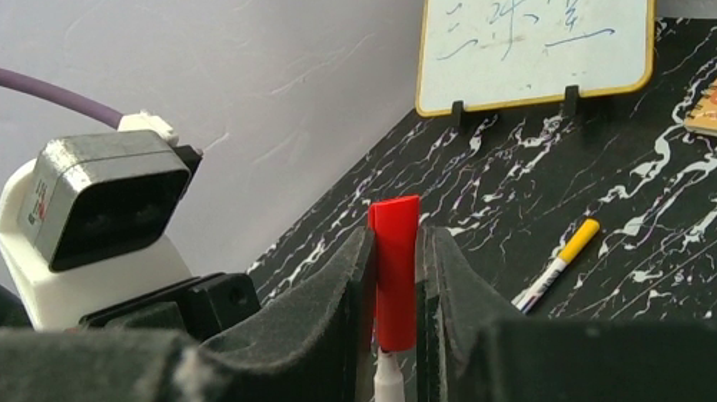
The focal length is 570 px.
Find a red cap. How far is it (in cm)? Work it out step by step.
Location: (394, 289)
Opposite edges: (394, 199), (394, 351)
Apparent size = 351 - 199 = 152 px
True size ≈ 4.2 cm
Depth = focal length · true size / apparent size = 570 · 4.2 / 152 = 15.8 cm
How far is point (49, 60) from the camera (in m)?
0.60
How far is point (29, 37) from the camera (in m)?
0.59
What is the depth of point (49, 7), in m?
0.59
